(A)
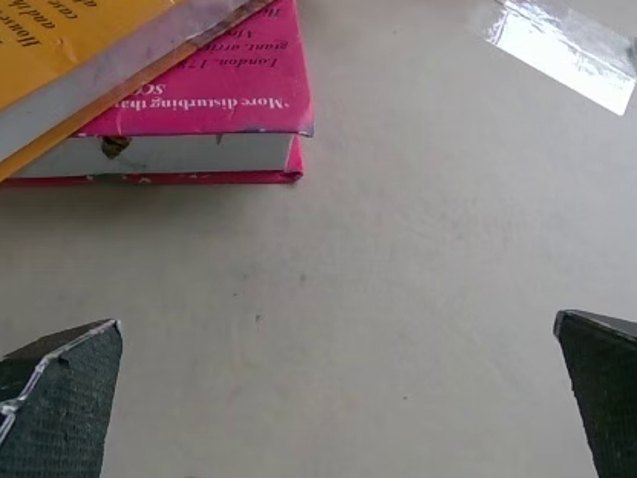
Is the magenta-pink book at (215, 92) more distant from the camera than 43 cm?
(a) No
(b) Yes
(a) No
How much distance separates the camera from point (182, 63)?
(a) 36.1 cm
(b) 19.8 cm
(b) 19.8 cm
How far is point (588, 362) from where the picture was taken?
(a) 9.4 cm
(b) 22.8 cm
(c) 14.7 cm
(a) 9.4 cm
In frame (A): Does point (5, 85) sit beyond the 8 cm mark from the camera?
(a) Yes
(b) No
(a) Yes
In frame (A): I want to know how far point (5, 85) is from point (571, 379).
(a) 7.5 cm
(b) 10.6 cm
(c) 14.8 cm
(c) 14.8 cm
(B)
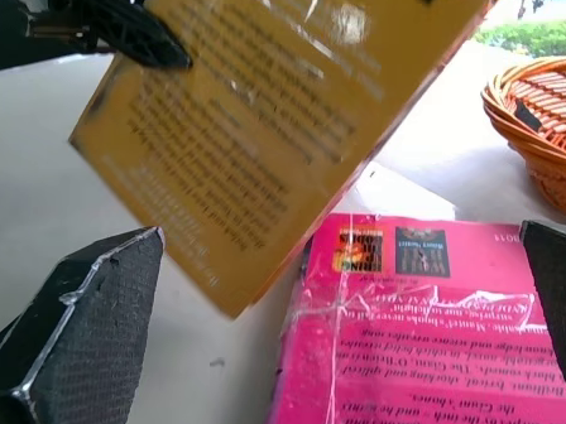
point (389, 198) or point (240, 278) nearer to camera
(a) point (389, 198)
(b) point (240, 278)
(b) point (240, 278)
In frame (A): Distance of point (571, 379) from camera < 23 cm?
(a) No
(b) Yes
(b) Yes
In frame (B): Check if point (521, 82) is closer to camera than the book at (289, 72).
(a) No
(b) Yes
(a) No
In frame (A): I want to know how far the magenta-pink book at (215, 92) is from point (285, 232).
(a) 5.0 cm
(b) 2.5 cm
(a) 5.0 cm
